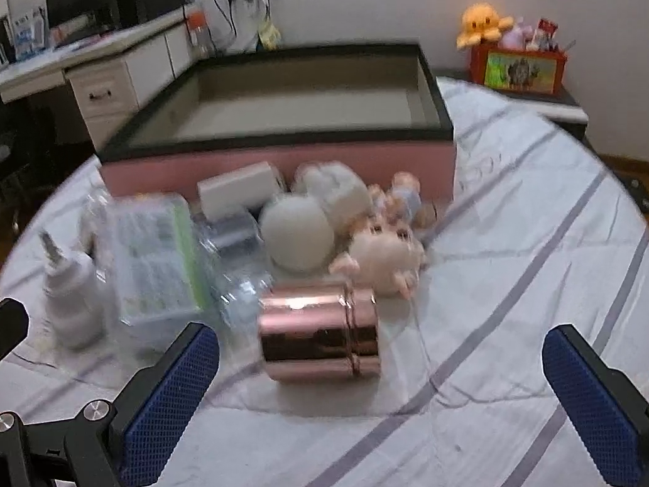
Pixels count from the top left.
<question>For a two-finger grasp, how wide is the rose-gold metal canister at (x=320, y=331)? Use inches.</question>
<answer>2.0 in</answer>
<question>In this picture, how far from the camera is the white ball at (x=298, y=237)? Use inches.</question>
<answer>8.6 in</answer>
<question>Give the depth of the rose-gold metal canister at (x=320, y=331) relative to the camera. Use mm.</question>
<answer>157 mm</answer>
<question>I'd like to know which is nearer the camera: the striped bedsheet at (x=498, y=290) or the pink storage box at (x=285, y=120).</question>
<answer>the striped bedsheet</answer>
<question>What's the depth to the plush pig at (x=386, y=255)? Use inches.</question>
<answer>8.1 in</answer>
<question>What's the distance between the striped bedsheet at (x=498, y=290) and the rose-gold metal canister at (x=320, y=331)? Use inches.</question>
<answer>4.3 in</answer>
